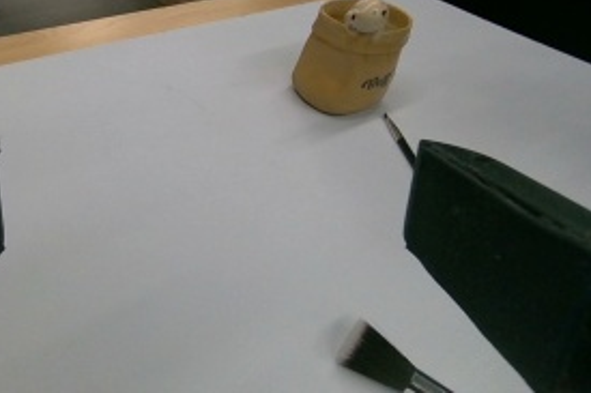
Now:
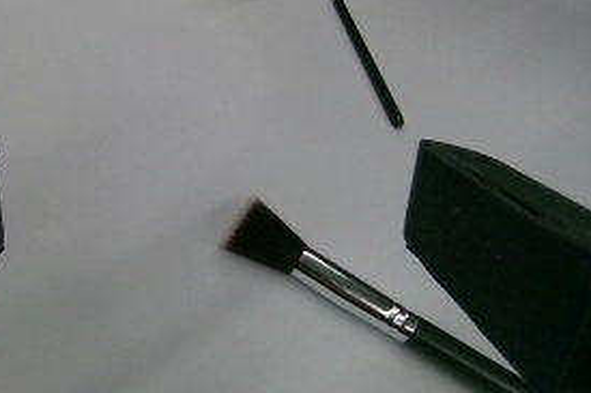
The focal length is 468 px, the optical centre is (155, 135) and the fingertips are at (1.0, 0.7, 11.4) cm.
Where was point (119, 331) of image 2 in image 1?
out of view
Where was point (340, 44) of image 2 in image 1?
[402, 172]
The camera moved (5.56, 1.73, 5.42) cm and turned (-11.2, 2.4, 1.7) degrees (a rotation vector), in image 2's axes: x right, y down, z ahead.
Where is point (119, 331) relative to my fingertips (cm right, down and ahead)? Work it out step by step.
Match in image 1: out of view, so can't triangulate
Depth ≈ 17.1 cm
Right of the camera = (x - centre x) * depth / focal length = (119 - 155) * 17.1 / 468 = -1.3 cm
Down from the camera = (y - centre y) * depth / focal length = (331 - 135) * 17.1 / 468 = 7.2 cm
From the fingertips = (right, down, depth) - fingertips = (-1.3, 7.2, 17.1) - (1.0, 0.7, 11.4) = (-2.3, 6.5, 5.7) cm
Would the fingertips close on that exact spot? no
